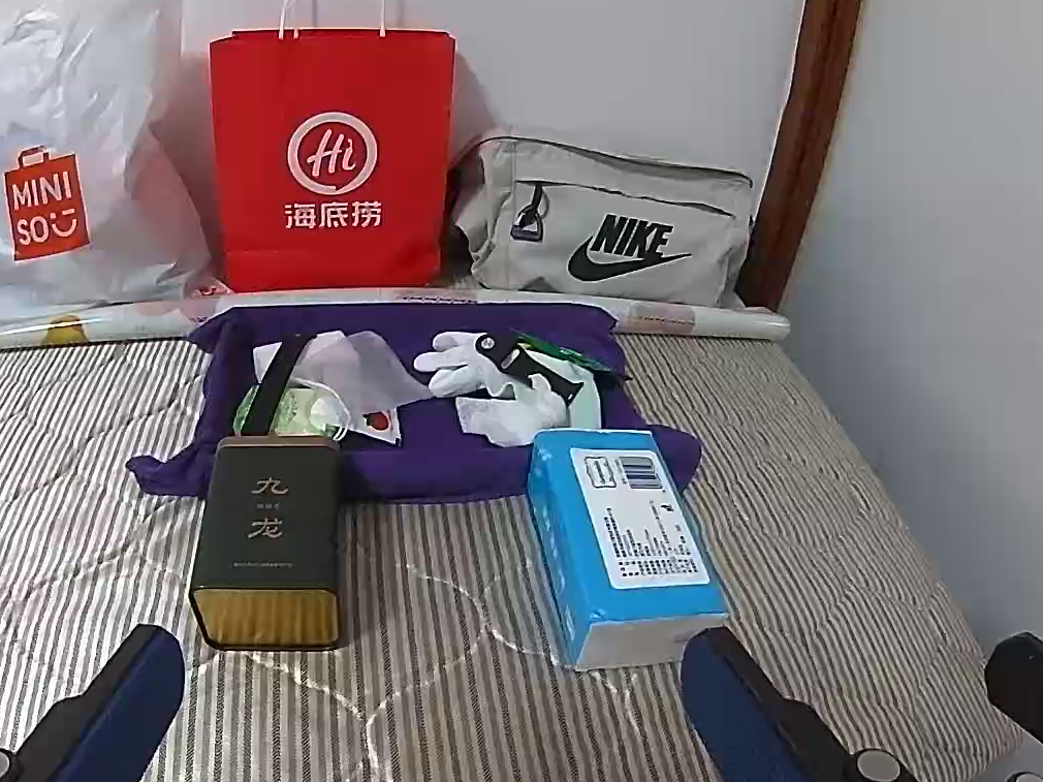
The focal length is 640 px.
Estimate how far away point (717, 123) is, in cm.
69.9
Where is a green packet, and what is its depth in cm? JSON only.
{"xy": [554, 352], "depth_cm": 51.8}
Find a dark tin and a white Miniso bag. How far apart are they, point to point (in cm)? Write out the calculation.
Dark tin: pixel (269, 544), depth ~ 33.4 cm
White Miniso bag: pixel (72, 181), depth ~ 46.6 cm
Difference across the image ~ 37.6 cm
Depth difference = 46.6 - 33.4 = 13.2 cm
Total distance = sqrt(difference across the image**2 + depth difference**2) = sqrt(37.6**2 + 13.2**2) = 39.8 cm
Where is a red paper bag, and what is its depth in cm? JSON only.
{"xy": [336, 181], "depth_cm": 57.6}
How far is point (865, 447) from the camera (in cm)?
68.4
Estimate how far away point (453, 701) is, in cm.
34.2
